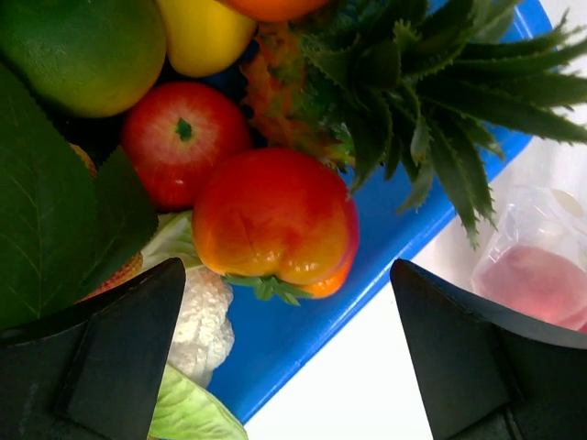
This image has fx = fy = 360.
direction to move the orange-red pepper at pixel (273, 221) to reach the green fruit at pixel (83, 50), left or right: left
Increasing the gripper's distance from the red tomato at pixel (182, 137) requires a lateral move to the right.
The sideways direction that takes the gripper away from the yellow fruit at pixel (204, 31) is right.
The answer for where the red tomato at pixel (182, 137) is vertically in the image relative to the yellow fruit at pixel (204, 31) is down.
the on-screen vertical direction for getting the orange-red pepper at pixel (273, 221) to the red tomato at pixel (182, 137) is up
